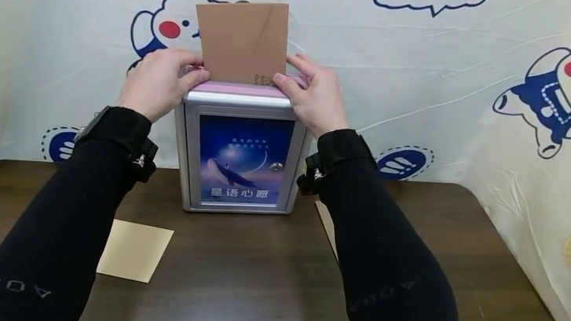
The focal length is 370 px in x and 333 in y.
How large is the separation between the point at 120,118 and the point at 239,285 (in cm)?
33.9

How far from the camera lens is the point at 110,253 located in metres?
0.56

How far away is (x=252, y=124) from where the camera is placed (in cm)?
52.2

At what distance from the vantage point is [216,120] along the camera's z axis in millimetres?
514

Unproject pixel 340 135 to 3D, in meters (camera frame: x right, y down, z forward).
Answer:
(0.062, -0.030, 0.418)

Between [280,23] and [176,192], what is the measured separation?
408 mm

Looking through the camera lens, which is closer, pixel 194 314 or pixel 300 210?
pixel 194 314

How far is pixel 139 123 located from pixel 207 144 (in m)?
0.17

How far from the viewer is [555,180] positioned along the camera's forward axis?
622mm

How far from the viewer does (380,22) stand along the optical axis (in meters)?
0.54

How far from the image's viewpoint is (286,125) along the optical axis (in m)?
0.53

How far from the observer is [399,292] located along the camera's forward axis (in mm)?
277

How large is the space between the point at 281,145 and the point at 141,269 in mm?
306

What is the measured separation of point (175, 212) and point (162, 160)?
14.1 cm

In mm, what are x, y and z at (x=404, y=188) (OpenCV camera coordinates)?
(272, 72, 846)

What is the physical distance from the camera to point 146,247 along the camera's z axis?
587 mm

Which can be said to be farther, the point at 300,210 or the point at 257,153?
the point at 300,210

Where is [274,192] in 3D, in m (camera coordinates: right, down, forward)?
(-0.021, 0.064, 0.647)

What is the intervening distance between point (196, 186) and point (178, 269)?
153mm

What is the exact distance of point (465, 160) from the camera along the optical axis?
81.7 centimetres
